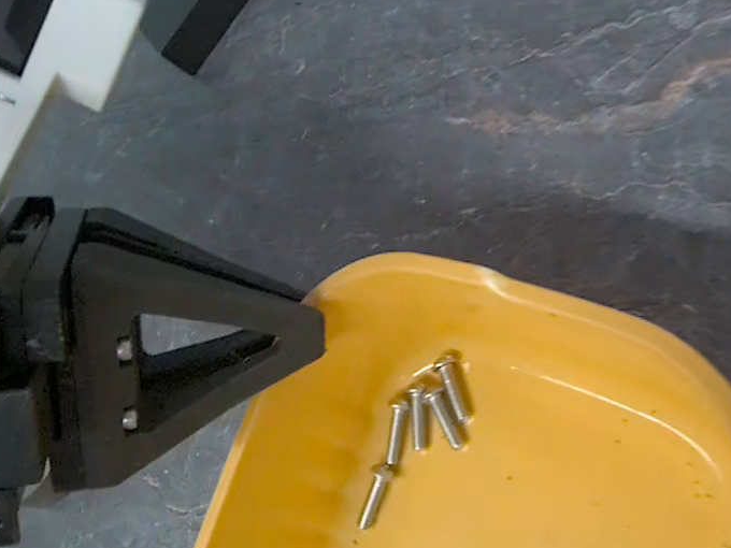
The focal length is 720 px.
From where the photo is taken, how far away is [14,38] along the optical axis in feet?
0.620

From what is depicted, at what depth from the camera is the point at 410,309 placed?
0.880ft

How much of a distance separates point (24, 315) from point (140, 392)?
0.140ft

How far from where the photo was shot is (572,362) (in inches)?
9.67

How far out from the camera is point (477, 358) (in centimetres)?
27.5

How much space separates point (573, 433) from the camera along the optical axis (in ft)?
0.810

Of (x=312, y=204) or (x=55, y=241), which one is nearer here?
(x=55, y=241)

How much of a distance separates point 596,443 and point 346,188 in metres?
0.163

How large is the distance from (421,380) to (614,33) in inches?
5.95

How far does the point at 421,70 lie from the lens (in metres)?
0.339

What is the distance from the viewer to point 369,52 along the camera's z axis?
363mm

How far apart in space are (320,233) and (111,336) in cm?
15.2

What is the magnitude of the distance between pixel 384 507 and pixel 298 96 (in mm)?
206

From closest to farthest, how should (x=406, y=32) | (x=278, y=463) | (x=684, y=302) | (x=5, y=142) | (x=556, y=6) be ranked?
1. (x=5, y=142)
2. (x=684, y=302)
3. (x=278, y=463)
4. (x=556, y=6)
5. (x=406, y=32)

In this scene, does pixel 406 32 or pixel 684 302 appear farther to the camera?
pixel 406 32

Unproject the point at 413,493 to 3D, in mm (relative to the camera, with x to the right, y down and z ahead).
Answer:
(19, 78, 276)

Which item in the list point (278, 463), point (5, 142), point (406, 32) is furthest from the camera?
point (406, 32)

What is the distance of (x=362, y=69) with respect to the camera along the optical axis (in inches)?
14.26

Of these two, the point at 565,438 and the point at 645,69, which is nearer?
the point at 565,438

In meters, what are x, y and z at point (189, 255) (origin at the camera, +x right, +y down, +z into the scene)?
(-0.055, -0.006, 0.232)

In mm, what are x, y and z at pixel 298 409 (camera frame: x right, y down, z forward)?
(-24, 47, 270)

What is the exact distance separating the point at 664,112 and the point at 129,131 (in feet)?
1.096

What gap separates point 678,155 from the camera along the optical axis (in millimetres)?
255
